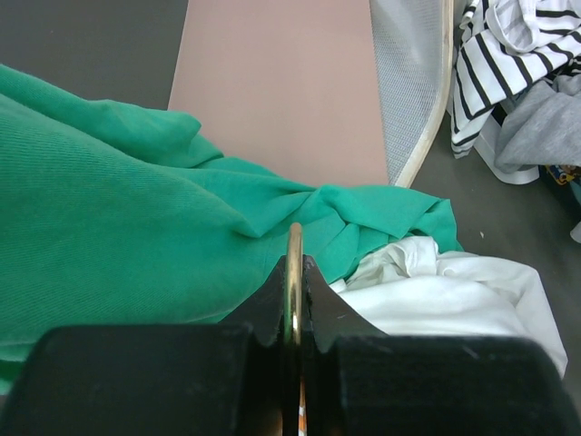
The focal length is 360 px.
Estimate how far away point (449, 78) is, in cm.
37.7
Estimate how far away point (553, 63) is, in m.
0.314
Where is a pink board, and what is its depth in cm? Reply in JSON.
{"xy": [277, 76], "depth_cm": 40.9}
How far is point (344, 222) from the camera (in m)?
0.285
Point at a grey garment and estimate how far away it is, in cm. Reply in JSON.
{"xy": [541, 132], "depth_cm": 31.2}
